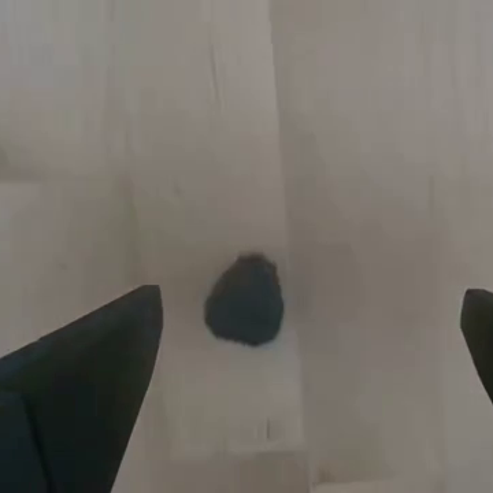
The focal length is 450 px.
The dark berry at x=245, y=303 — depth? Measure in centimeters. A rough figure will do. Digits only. 14
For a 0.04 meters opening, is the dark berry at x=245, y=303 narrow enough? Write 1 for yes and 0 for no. 1
